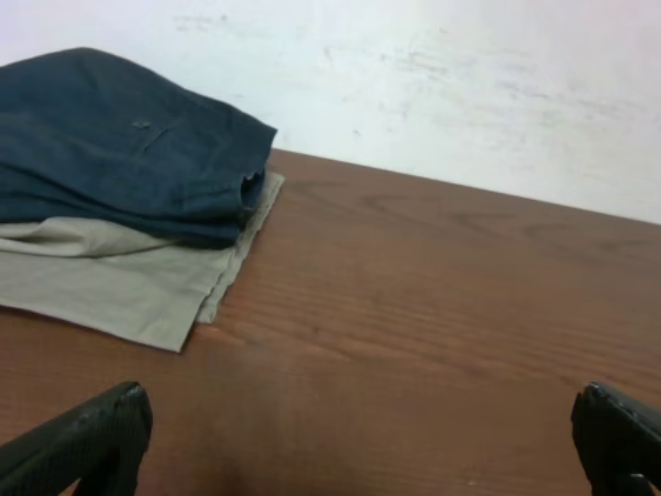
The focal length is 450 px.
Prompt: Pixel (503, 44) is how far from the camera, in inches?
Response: Pixel (503, 44) sits about 20.1 in away.

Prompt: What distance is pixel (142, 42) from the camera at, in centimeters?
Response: The depth is 53.3 cm.

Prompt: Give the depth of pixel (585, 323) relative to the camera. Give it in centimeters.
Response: I'd estimate 39.8 cm.

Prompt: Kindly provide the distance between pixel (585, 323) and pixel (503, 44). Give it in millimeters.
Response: 332 mm or so.

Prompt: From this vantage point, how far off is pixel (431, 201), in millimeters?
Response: Pixel (431, 201) sits about 551 mm away.

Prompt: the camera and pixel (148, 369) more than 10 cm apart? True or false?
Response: true

